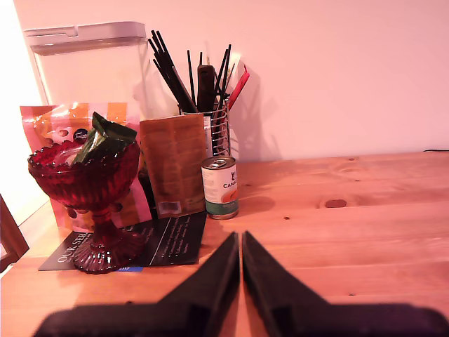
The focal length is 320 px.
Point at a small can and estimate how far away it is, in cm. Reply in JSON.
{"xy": [219, 170], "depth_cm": 47.6}
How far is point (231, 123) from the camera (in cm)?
72.2
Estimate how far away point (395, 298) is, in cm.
34.4
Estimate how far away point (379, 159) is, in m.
0.763
